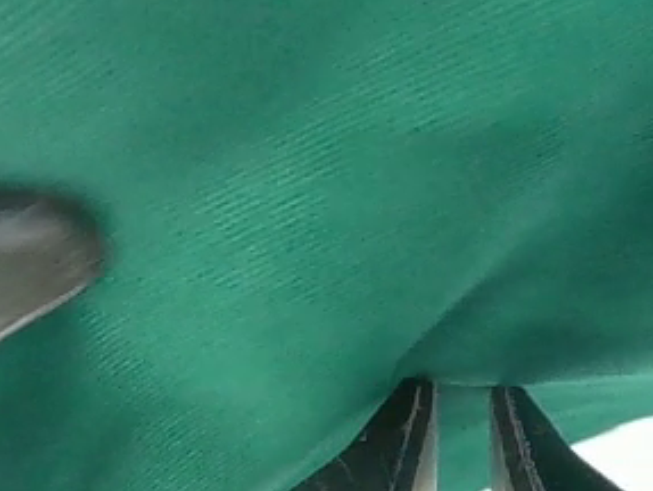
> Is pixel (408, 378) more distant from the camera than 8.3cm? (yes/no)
yes
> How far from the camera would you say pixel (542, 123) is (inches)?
3.5in
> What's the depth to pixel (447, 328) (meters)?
0.116m
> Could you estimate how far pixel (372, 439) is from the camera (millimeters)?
112mm
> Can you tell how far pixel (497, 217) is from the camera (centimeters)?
9.8cm
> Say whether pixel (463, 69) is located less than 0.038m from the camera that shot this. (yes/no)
no
